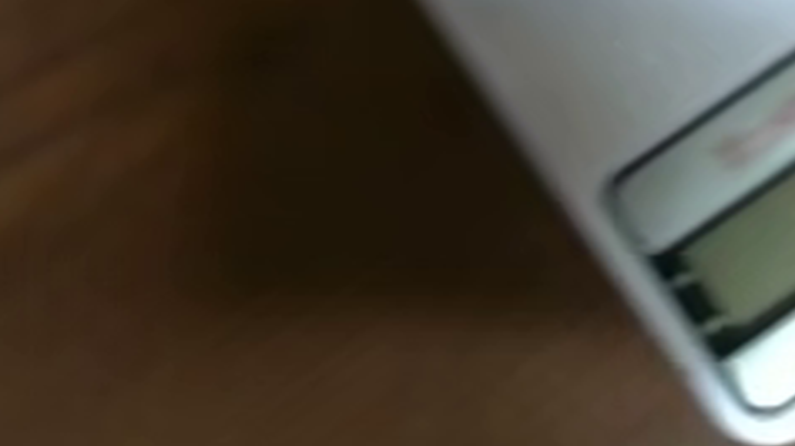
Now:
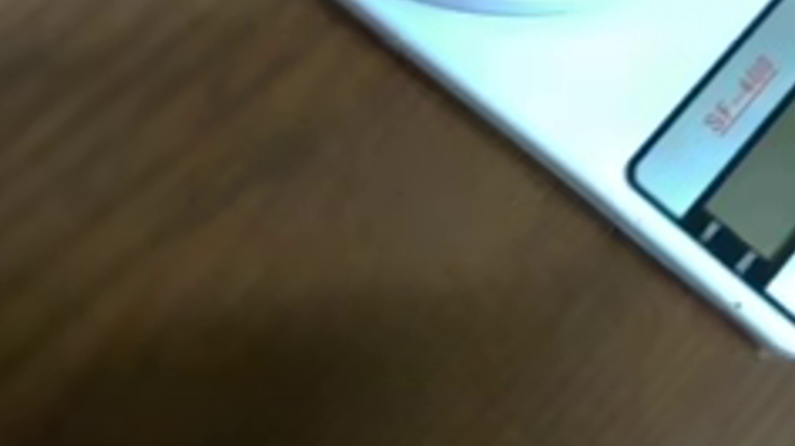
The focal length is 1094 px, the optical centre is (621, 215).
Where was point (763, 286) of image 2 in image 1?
[724, 357]
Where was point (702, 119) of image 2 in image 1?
[714, 144]
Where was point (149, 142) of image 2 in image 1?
out of view
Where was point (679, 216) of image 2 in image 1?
[652, 252]
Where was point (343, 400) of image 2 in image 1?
[255, 336]
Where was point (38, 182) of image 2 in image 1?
out of view
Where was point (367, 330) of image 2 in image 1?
[297, 267]
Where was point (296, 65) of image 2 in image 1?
out of view
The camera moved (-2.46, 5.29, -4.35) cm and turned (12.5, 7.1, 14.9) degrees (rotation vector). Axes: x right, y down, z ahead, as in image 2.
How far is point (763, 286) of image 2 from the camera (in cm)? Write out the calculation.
In image 1: (724, 357)
Lens distortion: small
Without the rotation = (724, 357) rotated by (-12.5, -7.1, -14.9) degrees = (657, 591)
Parallax in y = 591 - 286 = 305 px
Pixels from centre = 591 - 215 = 376 px
Depth = (focal length * move down - pixels from centre * move ahead) / parallax = (1094 * 5.29 - 376 * (-4.35)) / 305 = (5787.26 - (-1635.6)) / 305 = 7422.86 / 305 = 24.3 cm
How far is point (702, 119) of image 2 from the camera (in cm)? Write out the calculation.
In image 1: (714, 144)
Lens distortion: small
Without the rotation = (714, 144) rotated by (-12.5, -7.1, -14.9) degrees = (589, 377)
Parallax in y = 377 - 119 = 258 px
Pixels from centre = 377 - 215 = 162 px
Depth = (focal length * move down - pixels from centre * move ahead) / parallax = (1094 * 5.29 - 162 * (-4.35)) / 258 = (5787.26 - (-704.7)) / 258 = 6491.96 / 258 = 25.2 cm
